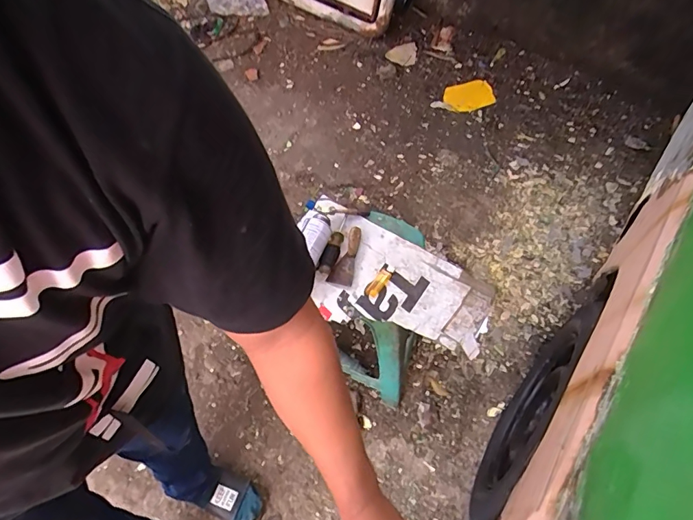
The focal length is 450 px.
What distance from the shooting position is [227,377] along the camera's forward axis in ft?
4.249

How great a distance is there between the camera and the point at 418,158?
159.0 cm

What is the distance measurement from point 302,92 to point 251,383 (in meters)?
1.106

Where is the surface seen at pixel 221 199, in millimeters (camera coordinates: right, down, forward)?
(-72, -35, 259)

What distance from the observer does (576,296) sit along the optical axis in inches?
54.69

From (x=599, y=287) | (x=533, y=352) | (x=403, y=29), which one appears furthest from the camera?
(x=403, y=29)

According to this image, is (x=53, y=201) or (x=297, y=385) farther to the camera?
(x=297, y=385)

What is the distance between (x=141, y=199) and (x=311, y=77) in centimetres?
170.5

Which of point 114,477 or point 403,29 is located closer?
point 114,477

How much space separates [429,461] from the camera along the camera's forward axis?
117.4 centimetres

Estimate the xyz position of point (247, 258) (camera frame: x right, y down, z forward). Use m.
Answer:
(-0.069, -0.001, 0.312)

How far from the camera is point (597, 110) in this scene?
1.676 m

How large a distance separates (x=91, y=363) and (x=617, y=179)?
1.693 meters

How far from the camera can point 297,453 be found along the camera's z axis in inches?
46.68

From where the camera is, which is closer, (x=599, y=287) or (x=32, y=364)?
(x=32, y=364)

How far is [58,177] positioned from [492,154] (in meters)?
1.587

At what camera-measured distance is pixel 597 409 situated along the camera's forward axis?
52.3cm

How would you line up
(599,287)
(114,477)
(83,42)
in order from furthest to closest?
1. (114,477)
2. (599,287)
3. (83,42)

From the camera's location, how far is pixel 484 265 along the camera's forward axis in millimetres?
1416

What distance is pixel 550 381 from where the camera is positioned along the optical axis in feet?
3.370

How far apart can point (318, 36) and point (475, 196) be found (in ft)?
3.118

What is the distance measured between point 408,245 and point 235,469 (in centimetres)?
74.3

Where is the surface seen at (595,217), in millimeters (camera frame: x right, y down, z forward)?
(830, -141, 1498)
